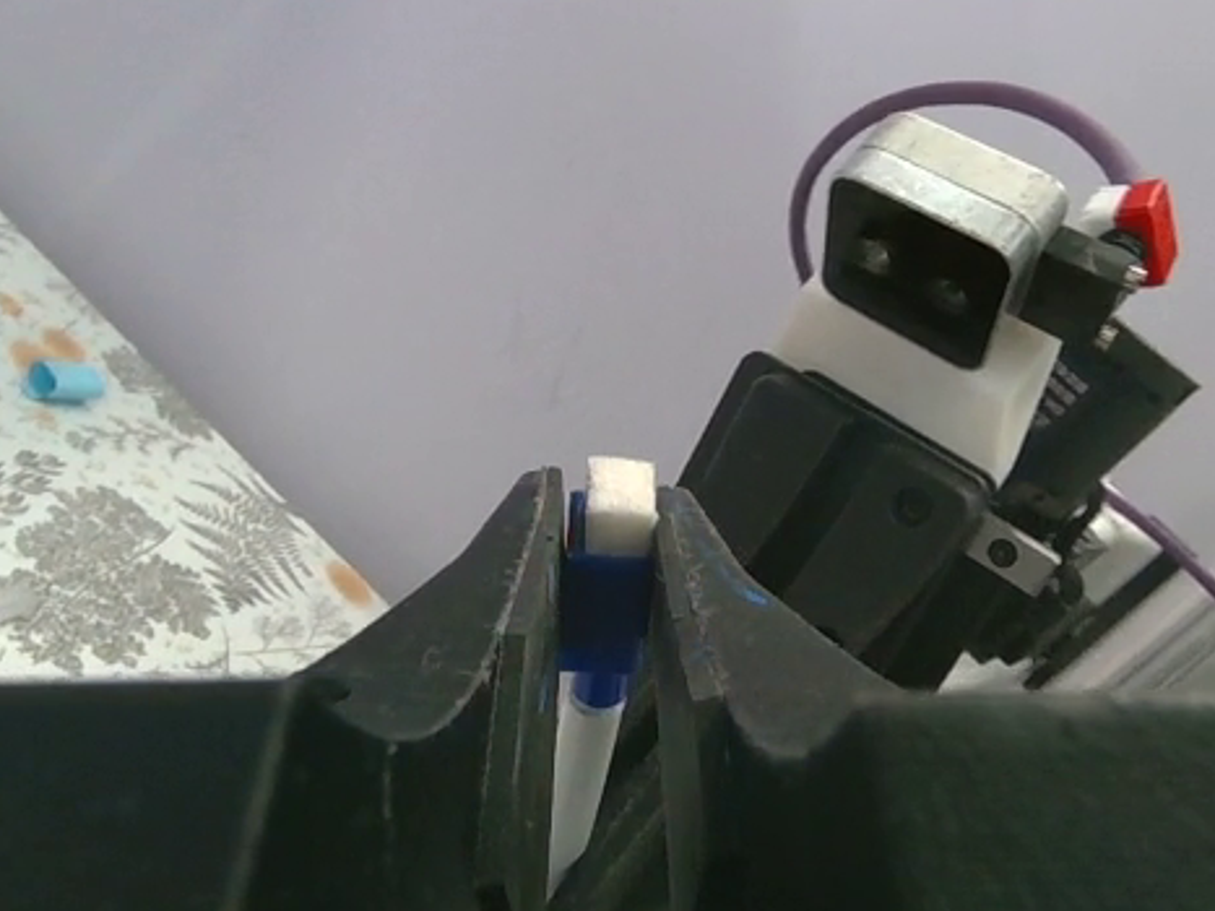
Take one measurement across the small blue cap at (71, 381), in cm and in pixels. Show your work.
Real size ≈ 4.1 cm
Endpoints: (27, 381), (102, 381)
Apparent size = 102 - 27 = 75 px
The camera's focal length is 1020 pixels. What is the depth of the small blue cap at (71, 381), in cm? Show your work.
Depth = focal length * real size / apparent size = 1020 * 4.1 / 75 = 55.8 cm
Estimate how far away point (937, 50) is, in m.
0.710
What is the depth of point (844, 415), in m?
0.213
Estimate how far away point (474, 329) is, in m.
0.749
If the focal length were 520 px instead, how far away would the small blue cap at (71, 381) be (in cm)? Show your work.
Depth = focal length * real size / apparent size = 520 * 4.1 / 75 = 28.4 cm
